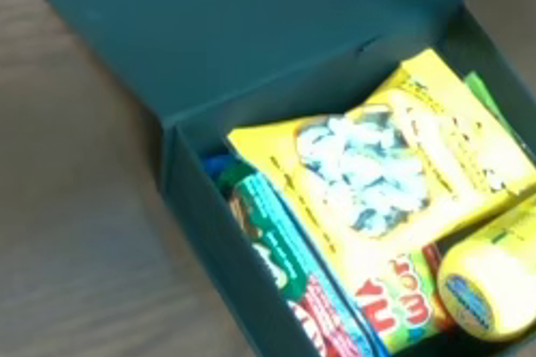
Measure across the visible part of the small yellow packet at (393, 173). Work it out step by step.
Real span ≈ 9.1 cm
Edges: (360, 105), (428, 244)
Span in pixels = √((428 - 360)² + (244 - 105)²) = 155 px
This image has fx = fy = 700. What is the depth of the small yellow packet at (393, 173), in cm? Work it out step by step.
Distance from the camera = focal length · real span / span in pixels = 700 · 9.1 / 155 = 41.1 cm
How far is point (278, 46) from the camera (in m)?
0.380
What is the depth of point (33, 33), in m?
0.439
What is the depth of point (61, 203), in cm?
40.1
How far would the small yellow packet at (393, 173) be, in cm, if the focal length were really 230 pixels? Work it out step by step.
Distance from the camera = focal length · real span / span in pixels = 230 · 9.1 / 155 = 13.5 cm
